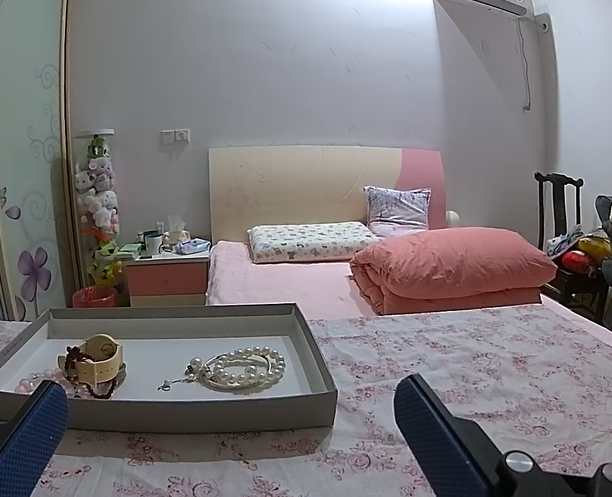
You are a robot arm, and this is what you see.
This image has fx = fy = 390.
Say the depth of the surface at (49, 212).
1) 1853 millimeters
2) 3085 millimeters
1

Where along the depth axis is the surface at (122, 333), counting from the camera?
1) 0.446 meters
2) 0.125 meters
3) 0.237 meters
1

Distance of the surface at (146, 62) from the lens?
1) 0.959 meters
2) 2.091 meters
2

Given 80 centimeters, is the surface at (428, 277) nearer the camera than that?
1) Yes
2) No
2

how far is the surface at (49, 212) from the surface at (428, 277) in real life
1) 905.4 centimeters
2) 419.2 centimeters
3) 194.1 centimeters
3

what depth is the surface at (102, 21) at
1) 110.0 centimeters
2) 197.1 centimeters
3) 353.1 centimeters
2

